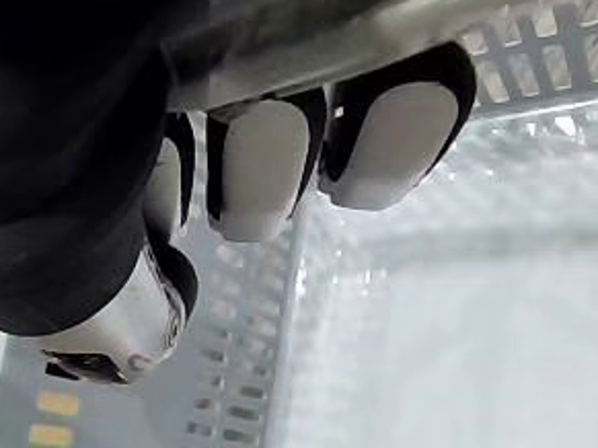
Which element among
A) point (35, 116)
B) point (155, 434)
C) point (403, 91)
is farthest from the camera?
point (155, 434)

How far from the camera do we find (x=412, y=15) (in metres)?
0.08

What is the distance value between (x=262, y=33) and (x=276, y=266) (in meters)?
0.29

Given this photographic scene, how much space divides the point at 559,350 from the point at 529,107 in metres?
0.12

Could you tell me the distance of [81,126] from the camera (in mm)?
63

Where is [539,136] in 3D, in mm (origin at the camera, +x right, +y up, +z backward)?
(117, 42, -363)

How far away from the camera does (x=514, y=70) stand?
1.147 ft

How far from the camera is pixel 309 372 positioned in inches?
14.35

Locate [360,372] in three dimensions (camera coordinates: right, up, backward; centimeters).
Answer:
(3.4, -8.2, -35.5)

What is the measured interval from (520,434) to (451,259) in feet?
0.31

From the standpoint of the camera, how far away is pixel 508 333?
338mm

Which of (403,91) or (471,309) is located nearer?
(403,91)

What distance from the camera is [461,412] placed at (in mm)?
331

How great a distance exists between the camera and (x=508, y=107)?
1.208 ft

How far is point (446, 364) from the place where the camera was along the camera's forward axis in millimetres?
342

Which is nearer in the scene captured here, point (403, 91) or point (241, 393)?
point (403, 91)

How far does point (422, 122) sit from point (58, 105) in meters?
0.06

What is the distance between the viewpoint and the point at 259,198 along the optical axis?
11.2 cm

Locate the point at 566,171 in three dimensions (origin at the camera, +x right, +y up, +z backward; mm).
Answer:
(126, 23, -353)

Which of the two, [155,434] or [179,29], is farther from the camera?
[155,434]

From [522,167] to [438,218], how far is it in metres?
0.04

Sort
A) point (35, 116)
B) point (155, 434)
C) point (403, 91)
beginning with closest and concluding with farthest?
point (35, 116), point (403, 91), point (155, 434)

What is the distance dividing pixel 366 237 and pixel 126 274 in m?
0.30
